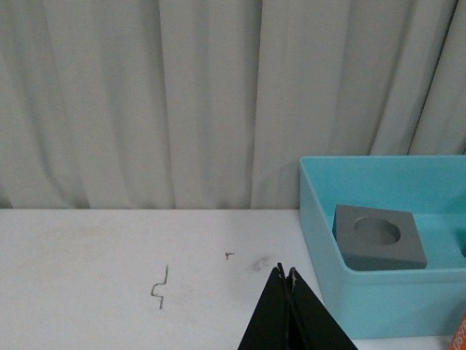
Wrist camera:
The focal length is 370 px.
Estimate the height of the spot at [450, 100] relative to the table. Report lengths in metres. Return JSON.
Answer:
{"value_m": 0.183}
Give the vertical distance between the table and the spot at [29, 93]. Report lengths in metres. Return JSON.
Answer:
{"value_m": 0.191}
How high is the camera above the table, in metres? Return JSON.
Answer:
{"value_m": 0.338}
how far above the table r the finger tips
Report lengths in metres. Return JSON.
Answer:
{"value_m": 0.267}
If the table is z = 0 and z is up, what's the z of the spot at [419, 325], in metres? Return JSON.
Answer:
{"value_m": 0.022}
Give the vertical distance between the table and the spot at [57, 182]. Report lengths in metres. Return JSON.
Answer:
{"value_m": 0.049}
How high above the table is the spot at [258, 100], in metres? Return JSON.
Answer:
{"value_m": 0.184}
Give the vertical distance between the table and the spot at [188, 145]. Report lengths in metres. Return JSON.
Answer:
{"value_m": 0.118}
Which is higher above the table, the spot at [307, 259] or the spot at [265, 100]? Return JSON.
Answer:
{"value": "spot at [265, 100]"}
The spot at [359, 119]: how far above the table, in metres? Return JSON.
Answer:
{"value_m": 0.151}
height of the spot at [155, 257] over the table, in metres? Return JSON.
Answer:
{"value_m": 0.000}
